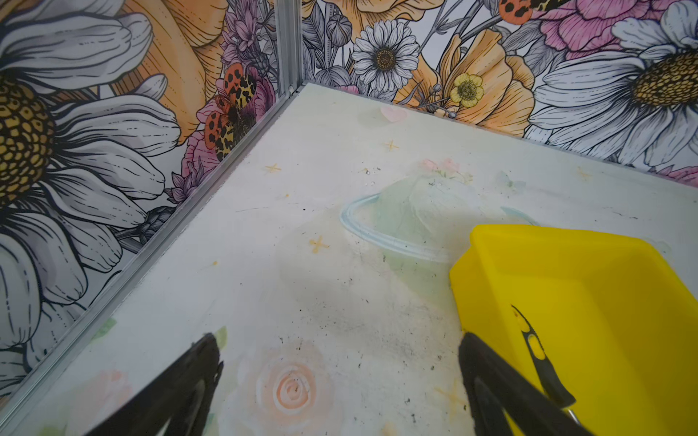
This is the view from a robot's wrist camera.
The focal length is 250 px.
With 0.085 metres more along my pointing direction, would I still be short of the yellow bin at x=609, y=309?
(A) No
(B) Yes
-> (B) Yes
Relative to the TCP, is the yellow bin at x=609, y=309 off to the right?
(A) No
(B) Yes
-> (B) Yes
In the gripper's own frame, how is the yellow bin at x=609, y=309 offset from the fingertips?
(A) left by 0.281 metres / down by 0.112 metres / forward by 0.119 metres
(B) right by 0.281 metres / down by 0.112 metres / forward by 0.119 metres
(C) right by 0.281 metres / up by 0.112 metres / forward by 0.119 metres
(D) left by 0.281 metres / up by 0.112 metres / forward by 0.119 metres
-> (B) right by 0.281 metres / down by 0.112 metres / forward by 0.119 metres
